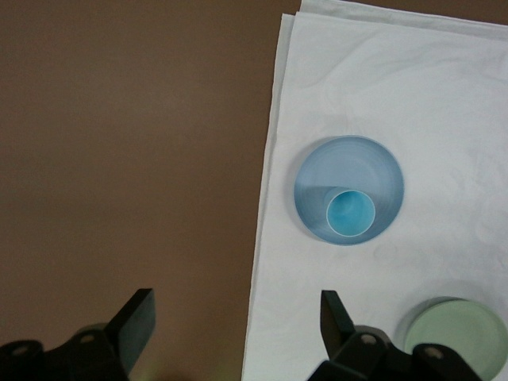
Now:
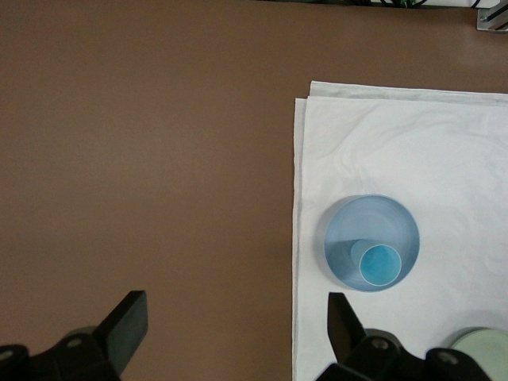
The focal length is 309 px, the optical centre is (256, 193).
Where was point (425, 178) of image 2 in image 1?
[422, 126]
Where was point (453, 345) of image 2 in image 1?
[422, 313]
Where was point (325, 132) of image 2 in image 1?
[312, 58]
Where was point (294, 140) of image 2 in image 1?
[274, 65]
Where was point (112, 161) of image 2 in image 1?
[68, 69]
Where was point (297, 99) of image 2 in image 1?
[284, 15]
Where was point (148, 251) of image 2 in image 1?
[103, 174]
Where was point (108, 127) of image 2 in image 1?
[64, 28]
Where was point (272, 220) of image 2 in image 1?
[241, 154]
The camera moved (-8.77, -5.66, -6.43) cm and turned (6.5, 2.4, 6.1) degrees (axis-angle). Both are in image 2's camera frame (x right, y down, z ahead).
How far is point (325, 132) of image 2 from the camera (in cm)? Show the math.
Same point in image 1: (312, 58)
Lens distortion: small
Corrected for the turn = (312, 58) rotated by (-6.5, -2.4, -6.1) degrees = (285, 94)
Parallax in x = 285 - 325 = -40 px
Pixels from centre = 285 - 256 = 29 px
Depth = (focal length * move right - pixels from centre * move ahead) / parallax = (309 * (-8.77) - 29 * (-6.43)) / (-40) = (-2709.93 - (-186.47)) / (-40) = -2523.46 / (-40) = 63.1 cm
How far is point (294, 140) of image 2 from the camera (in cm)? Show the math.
Same point in image 1: (274, 65)
Lens distortion: small
Corrected for the turn = (274, 65) rotated by (-6.5, -2.4, -6.1) degrees = (249, 104)
Parallax in x = 249 - 294 = -45 px
Pixels from centre = 249 - 256 = -7 px
Depth = (focal length * move right - pixels from centre * move ahead) / parallax = (309 * (-8.77) - (-7) * (-6.43)) / (-45) = (-2709.93 - 45.01) / (-45) = -2754.94 / (-45) = 61.2 cm
